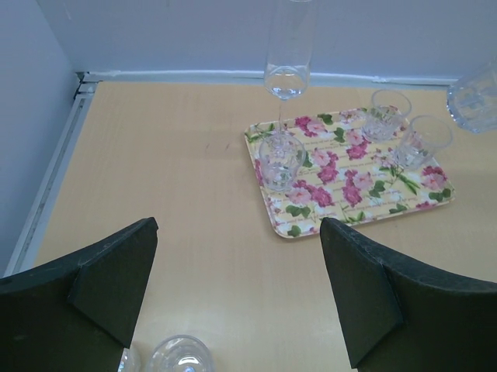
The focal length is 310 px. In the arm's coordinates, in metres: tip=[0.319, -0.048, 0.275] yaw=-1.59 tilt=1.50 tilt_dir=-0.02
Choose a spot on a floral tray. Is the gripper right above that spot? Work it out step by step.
Floral tray: pixel (349, 181)
Spot straight below the gripper: (237, 327)
Gap right in the picture ≈ 0.173 m
Gap up in the picture ≈ 0.211 m
Picture right, in the arm's axes = (cos(yaw), sin(yaw)) = (cos(-1.59), sin(-1.59)) = (-0.019, -1.000)
Picture up, in the arm's axes = (-sin(yaw), cos(yaw)) = (1.000, -0.019)
Move = gap right · picture right + gap up · picture up = 0.173 · (-0.019, -1.000) + 0.211 · (1.000, -0.019) = (0.208, -0.177) m
New position = tip + move = (0.319, -0.048) + (0.208, -0.177) = (0.527, -0.225) m
Length of the move = √(0.208² + (-0.177)²) = 0.273 m
Lined up (within 0.02 m)? 0.273 ≥ 0.02, so no
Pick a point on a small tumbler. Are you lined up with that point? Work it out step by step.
Small tumbler: pixel (429, 135)
Spot straight below the gripper: (237, 327)
Gap right in the picture ≈ 0.287 m
Gap up in the picture ≈ 0.260 m
Picture right, in the arm's axes = (cos(yaw), sin(yaw)) = (cos(-1.59), sin(-1.59)) = (-0.019, -1.000)
Picture up, in the arm's axes = (-sin(yaw), cos(yaw)) = (1.000, -0.019)
Move = gap right · picture right + gap up · picture up = 0.287 · (-0.019, -1.000) + 0.260 · (1.000, -0.019) = (0.255, -0.292) m
New position = tip + move = (0.319, -0.048) + (0.255, -0.292) = (0.574, -0.340) m
Length of the move = √(0.255² + (-0.292)²) = 0.388 m
Lined up (within 0.02 m)? 0.388 ≥ 0.02, so no
